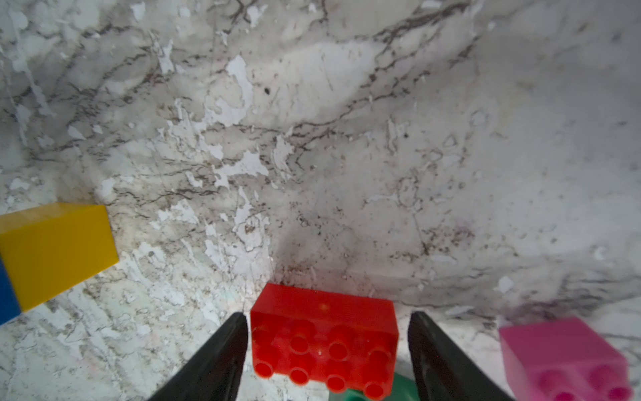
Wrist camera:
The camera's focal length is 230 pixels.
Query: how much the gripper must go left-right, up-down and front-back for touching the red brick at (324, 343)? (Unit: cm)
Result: right: 0.1 cm, then down: 0.6 cm, then back: 0.3 cm
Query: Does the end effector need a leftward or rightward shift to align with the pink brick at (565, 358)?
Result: right
